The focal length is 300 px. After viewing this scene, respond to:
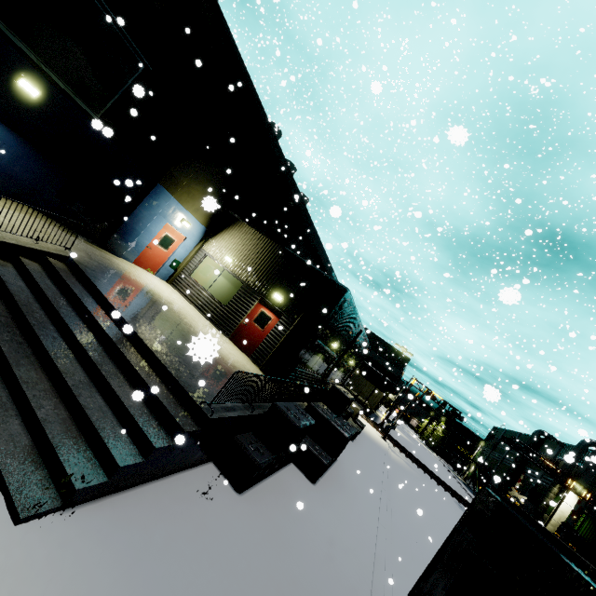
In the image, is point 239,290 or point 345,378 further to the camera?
point 345,378

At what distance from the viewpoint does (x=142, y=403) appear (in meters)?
5.66

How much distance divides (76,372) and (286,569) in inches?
217

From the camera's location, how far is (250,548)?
5652 millimetres

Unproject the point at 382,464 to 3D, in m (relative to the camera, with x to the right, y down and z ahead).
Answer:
(5.97, 11.78, 21.11)

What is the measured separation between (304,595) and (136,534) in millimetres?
3453

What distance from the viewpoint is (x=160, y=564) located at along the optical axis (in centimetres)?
420

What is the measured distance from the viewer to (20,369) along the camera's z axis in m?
5.04

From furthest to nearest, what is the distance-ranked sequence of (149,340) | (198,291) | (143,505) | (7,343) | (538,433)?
(538,433) → (198,291) → (149,340) → (7,343) → (143,505)

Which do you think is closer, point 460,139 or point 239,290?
point 460,139

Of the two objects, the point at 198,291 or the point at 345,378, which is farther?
the point at 345,378

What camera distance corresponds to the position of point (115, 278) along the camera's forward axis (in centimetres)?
962

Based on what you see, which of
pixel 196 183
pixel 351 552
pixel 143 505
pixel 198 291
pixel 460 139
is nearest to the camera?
pixel 460 139

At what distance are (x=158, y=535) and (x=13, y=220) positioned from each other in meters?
9.17

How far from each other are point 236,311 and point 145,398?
27.9 feet

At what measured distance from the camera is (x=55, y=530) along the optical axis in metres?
3.66

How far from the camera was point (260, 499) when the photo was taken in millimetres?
7230

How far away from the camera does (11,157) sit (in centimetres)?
903

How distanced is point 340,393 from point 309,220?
12.9 m

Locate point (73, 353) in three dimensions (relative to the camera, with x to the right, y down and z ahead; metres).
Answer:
(-4.52, 1.11, 5.99)

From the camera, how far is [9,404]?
182 inches

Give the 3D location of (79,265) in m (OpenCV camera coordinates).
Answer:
(-6.10, -0.90, 8.32)

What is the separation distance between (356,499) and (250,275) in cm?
1054
